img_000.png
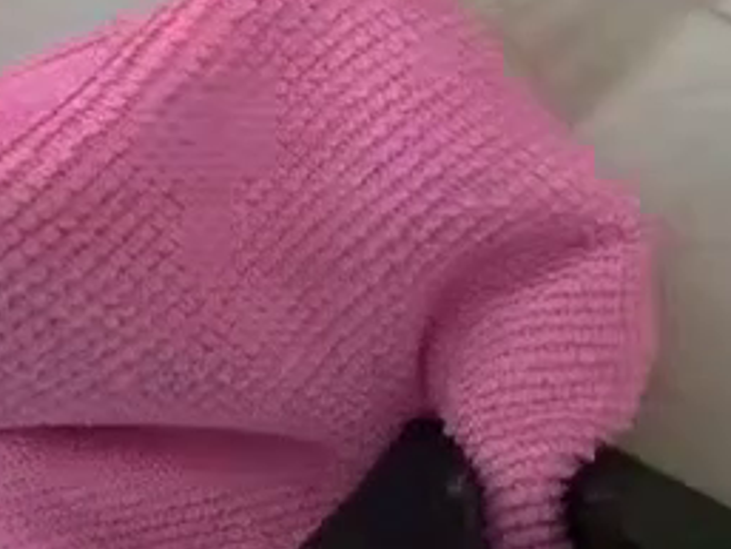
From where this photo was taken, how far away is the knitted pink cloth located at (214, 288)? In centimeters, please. 9.2
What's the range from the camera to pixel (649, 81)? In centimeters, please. 9.5
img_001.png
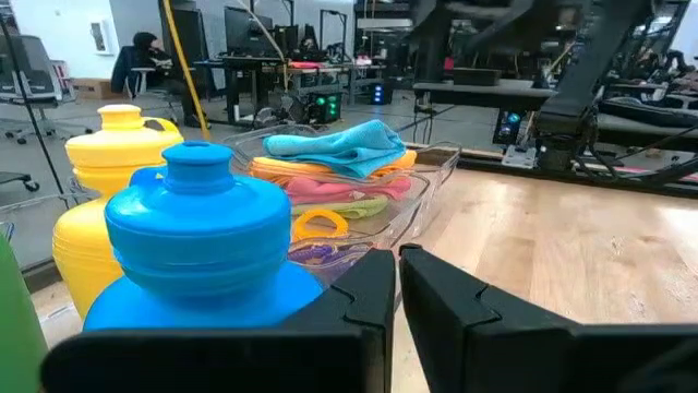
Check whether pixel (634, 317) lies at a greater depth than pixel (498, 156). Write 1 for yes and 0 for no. 0
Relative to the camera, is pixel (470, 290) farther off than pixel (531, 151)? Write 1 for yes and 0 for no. 0
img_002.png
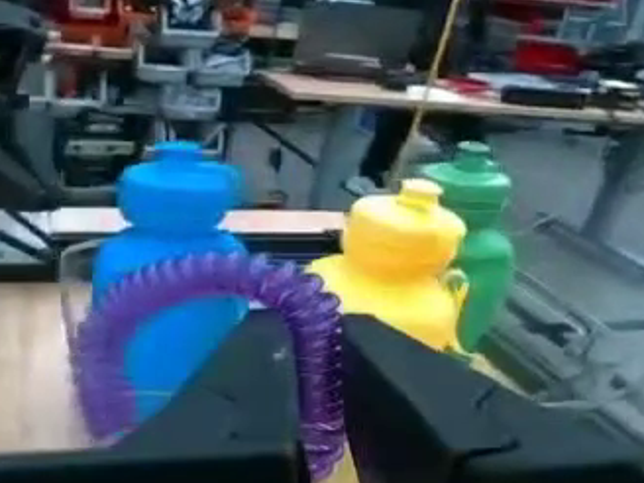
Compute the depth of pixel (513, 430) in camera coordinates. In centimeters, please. 6.5
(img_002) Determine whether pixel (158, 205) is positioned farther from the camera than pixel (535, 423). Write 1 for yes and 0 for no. 1
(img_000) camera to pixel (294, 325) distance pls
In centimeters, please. 9.4
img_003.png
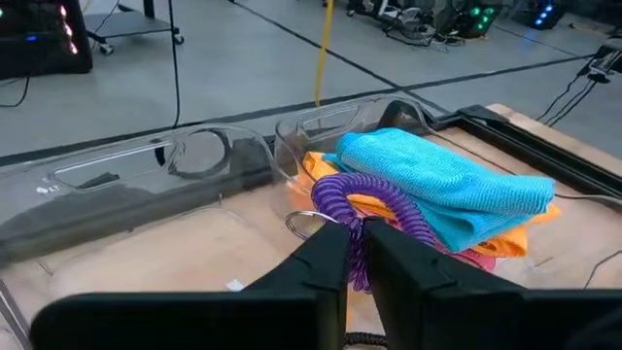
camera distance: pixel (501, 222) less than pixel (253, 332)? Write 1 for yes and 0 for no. 0
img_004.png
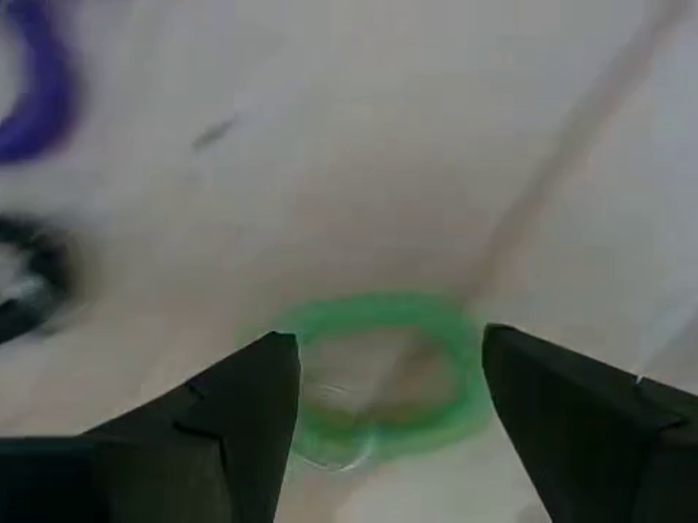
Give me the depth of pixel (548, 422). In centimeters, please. 7.9
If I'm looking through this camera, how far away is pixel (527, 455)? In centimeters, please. 8.7
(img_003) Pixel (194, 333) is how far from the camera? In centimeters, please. 3.5
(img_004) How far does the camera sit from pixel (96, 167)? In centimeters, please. 10.8
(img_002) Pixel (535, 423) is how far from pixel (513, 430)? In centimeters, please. 0.3
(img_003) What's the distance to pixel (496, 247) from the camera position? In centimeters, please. 25.0
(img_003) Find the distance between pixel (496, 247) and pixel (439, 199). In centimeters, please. 7.1
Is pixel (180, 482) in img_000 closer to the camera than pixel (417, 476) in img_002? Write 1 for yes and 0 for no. 0
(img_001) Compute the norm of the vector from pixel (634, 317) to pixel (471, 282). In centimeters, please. 29.0
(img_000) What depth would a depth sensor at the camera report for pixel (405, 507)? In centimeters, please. 7.6
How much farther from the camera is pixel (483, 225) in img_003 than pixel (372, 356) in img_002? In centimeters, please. 13.8
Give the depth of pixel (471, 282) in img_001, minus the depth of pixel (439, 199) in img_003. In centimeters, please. -15.2
